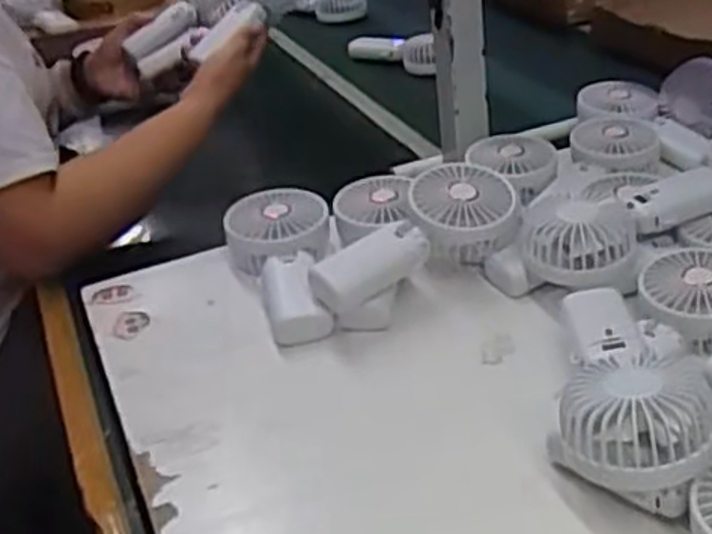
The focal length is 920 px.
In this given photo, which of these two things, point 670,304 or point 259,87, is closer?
point 670,304

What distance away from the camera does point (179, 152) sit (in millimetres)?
983

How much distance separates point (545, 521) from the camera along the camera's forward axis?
541 millimetres

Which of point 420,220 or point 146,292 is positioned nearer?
point 420,220

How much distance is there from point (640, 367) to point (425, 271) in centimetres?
25.5

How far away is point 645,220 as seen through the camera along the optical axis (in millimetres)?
719

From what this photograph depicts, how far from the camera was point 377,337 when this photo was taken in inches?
28.27

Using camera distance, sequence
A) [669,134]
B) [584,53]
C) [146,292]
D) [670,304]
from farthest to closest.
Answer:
1. [584,53]
2. [669,134]
3. [146,292]
4. [670,304]

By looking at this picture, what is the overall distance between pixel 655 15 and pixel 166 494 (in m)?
1.259

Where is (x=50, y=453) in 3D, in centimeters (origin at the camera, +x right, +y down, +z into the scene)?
(-31.6, 19.3, 104.3)

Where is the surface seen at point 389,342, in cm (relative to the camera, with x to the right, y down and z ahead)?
(2.6, 5.7, 71.5)

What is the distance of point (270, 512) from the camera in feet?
1.905

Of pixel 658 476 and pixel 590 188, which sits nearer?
pixel 658 476

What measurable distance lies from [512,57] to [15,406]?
873 millimetres

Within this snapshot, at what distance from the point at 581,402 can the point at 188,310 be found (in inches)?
14.76

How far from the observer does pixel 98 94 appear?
1.182 metres

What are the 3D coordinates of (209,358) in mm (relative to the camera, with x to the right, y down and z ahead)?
(-109, 68, 734)

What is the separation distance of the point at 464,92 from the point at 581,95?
0.600ft

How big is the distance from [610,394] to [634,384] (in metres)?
0.015

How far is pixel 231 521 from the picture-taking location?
22.75 inches

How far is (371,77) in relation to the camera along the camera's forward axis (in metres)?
1.434

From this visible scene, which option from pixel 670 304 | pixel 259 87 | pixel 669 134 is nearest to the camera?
pixel 670 304

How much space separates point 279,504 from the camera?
58.5 cm
